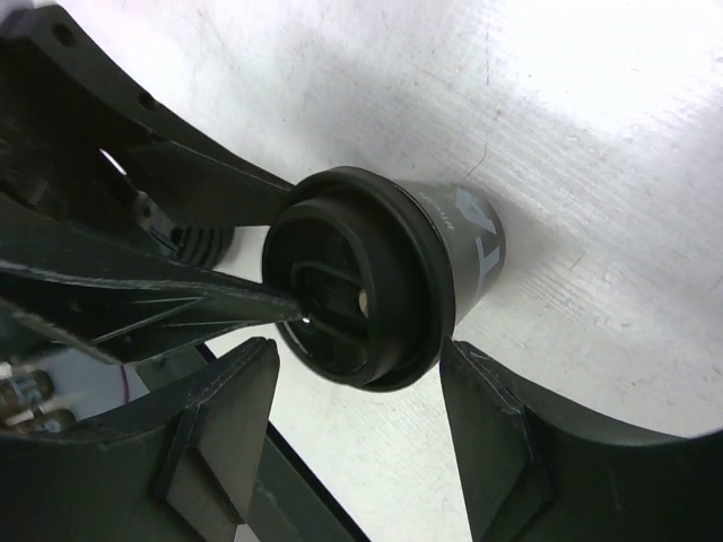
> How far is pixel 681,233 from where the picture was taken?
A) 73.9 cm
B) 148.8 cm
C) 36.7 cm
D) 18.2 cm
D
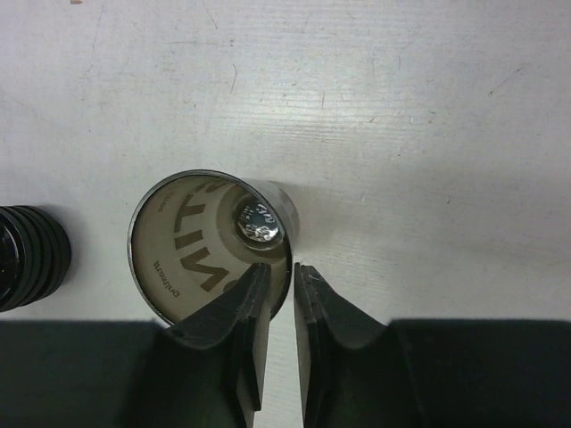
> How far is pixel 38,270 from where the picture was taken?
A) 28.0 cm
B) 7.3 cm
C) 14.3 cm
A
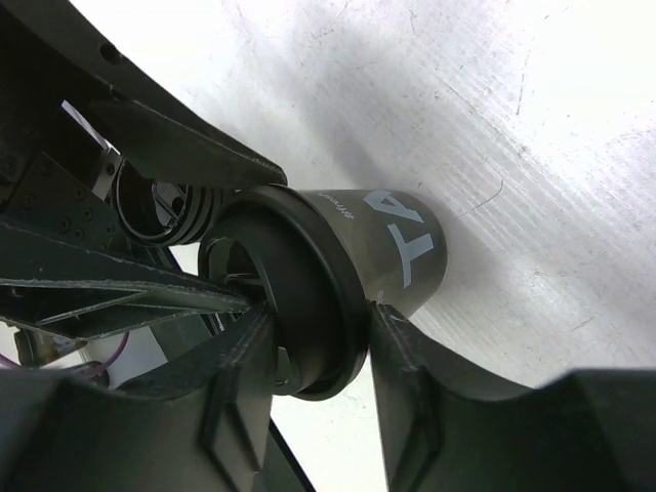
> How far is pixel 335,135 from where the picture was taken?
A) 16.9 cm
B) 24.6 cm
B
